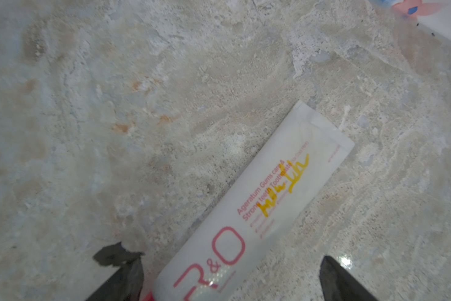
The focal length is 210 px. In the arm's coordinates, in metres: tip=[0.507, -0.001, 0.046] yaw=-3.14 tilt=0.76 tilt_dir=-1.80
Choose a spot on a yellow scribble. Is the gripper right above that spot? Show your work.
Yellow scribble: pixel (287, 183)
Spot straight below the gripper: (226, 253)
Offset right in the picture ≈ 0.043 m
Offset up in the picture ≈ 0.037 m
Picture right, in the arm's axes = (cos(yaw), sin(yaw)) = (cos(-3.14), sin(-3.14)) = (-1.000, -0.002)
Picture up, in the arm's axes = (-sin(yaw), cos(yaw)) = (0.002, -1.000)
Move = offset right × picture right + offset up × picture up = 0.043 × (-1.000, -0.002) + 0.037 × (0.002, -1.000) = (-0.043, -0.037) m
Target = tip + move = (0.507, -0.001) + (-0.043, -0.037) = (0.464, -0.038) m
Distance to move = √((-0.043)² + (-0.037)²) = 0.057 m
Lined up (within 0.02 m)? 0.057 ≥ 0.02, so no
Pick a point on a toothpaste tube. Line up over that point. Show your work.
Toothpaste tube: pixel (254, 215)
Spot straight below the gripper: (226, 253)
Offset right in the picture ≈ 0.018 m
Offset up in the picture ≈ 0.018 m
Picture right, in the arm's axes = (cos(yaw), sin(yaw)) = (cos(-3.14), sin(-3.14)) = (-1.000, -0.002)
Picture up, in the arm's axes = (-sin(yaw), cos(yaw)) = (0.002, -1.000)
Move = offset right × picture right + offset up × picture up = 0.018 × (-1.000, -0.002) + 0.018 × (0.002, -1.000) = (-0.018, -0.018) m
Target = tip + move = (0.507, -0.001) + (-0.018, -0.018) = (0.489, -0.019) m
Distance to move = √((-0.018)² + (-0.018)²) = 0.025 m
Lined up before moving (within 0.02 m)? 0.025 ≥ 0.02, so no
